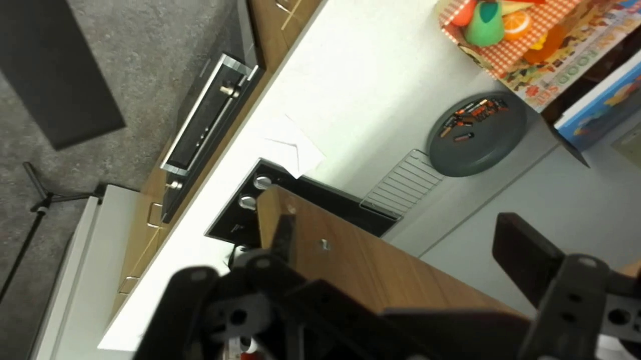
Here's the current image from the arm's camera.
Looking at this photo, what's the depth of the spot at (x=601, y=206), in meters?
0.786 m
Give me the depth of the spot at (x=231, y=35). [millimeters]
1195 mm
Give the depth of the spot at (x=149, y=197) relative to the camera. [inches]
66.9 in
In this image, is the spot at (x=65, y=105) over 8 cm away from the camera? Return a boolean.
true
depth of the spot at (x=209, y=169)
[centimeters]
94.1 cm
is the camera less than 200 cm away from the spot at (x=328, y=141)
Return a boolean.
true
